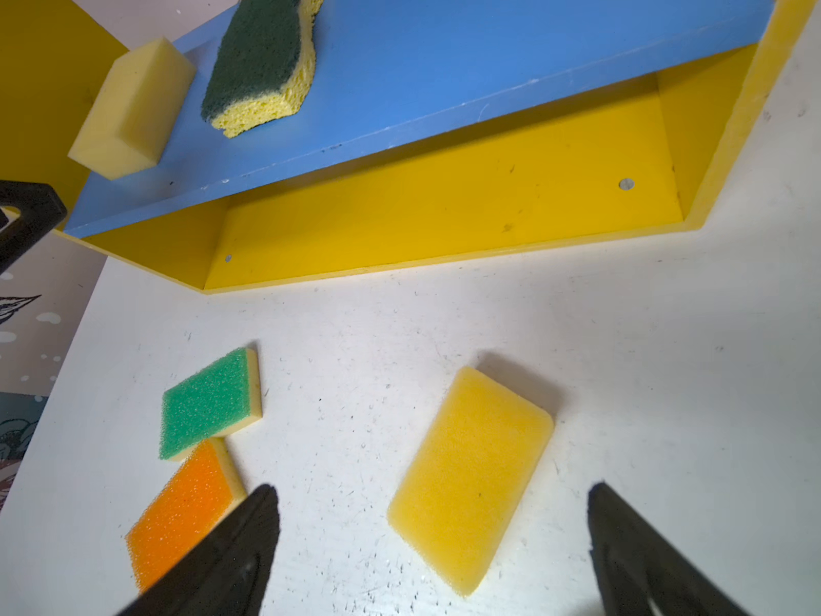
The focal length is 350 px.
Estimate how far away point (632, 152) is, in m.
0.26
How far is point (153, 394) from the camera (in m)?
0.41
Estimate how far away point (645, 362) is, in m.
0.23
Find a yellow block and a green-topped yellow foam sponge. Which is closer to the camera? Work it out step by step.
Yellow block: pixel (460, 493), depth ≈ 22.0 cm
Green-topped yellow foam sponge: pixel (210, 405), depth ≈ 33.9 cm
Compare the depths: 22.0 < 33.9
Answer: yellow block
